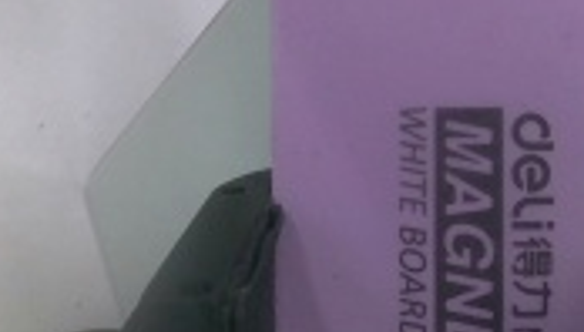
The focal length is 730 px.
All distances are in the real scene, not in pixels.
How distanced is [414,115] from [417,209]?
0.034ft

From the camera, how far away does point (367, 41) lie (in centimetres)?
8.2

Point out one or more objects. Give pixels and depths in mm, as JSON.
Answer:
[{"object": "eraser", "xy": [468, 182], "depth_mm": 78}]

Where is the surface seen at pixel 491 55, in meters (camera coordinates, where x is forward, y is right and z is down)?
(0.079, 0.022, -0.012)

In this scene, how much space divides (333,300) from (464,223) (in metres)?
0.02

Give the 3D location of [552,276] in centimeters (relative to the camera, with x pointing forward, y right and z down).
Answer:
(7.5, 2.8, 1.2)

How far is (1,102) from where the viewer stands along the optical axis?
24.3 centimetres

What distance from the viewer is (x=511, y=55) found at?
7.8 centimetres

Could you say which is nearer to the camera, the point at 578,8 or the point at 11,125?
the point at 578,8

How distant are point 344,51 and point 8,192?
6.73 inches

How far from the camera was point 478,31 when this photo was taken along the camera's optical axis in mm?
79

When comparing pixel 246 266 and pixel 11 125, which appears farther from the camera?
pixel 11 125

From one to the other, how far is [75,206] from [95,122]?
0.03m

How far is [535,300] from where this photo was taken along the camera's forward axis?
0.08 m

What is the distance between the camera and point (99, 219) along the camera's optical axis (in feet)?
0.74

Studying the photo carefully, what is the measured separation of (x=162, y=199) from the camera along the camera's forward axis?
20.2 cm

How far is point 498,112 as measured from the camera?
78mm

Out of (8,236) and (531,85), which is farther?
(8,236)
